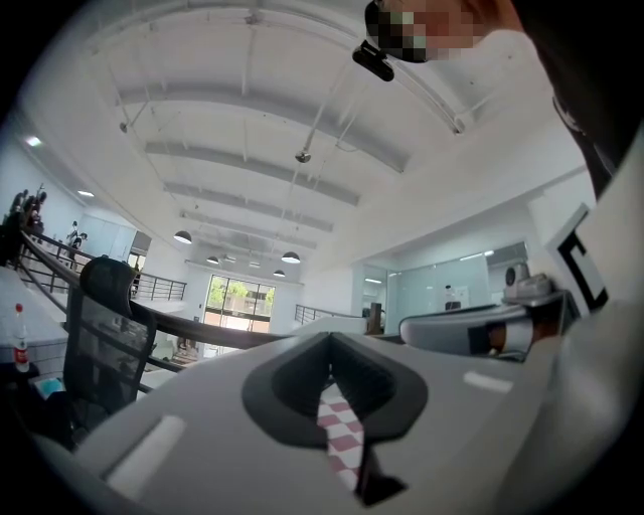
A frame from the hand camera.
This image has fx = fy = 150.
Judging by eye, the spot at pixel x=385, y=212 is 10 ft from the camera.
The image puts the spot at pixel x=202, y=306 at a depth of 16 ft.
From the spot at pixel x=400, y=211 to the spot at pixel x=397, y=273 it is 8 ft.
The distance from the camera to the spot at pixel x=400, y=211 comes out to 8 ft.
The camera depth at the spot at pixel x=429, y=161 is 7 ft.
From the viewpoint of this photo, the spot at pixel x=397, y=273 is 14 ft away.
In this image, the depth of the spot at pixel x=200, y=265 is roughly 17 ft.
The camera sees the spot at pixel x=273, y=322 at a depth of 18 ft.
